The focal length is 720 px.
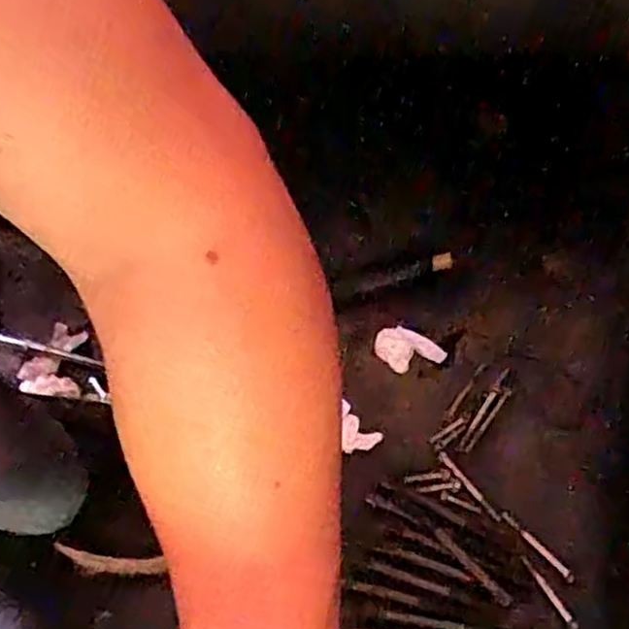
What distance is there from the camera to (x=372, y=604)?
18.81 inches

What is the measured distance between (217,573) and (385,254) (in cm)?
40.4

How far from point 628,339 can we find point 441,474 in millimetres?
177

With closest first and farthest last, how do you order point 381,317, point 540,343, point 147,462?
point 147,462 < point 540,343 < point 381,317

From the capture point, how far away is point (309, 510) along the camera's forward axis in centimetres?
26.4

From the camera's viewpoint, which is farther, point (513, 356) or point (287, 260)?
point (513, 356)

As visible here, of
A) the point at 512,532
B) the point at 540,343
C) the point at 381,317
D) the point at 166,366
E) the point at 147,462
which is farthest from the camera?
the point at 381,317

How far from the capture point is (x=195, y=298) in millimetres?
236

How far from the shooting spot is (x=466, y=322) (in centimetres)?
59.1

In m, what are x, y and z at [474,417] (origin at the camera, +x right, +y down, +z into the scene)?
(0.125, 0.081, 0.548)

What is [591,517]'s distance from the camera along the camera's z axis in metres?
0.509

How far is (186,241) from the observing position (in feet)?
0.756

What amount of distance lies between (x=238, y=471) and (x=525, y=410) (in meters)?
0.360

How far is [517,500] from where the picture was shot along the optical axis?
53.4 cm

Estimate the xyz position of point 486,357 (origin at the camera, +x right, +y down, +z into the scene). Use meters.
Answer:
(0.143, 0.036, 0.579)

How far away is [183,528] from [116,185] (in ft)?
0.411

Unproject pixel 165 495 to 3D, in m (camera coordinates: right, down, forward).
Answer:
(-0.054, 0.067, 0.271)

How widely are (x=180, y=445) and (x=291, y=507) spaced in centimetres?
4.5

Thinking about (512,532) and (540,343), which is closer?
(512,532)

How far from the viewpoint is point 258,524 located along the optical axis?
0.843 ft

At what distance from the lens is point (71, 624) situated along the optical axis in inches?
19.05

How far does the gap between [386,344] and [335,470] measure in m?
0.319

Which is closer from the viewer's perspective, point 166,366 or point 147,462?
point 166,366
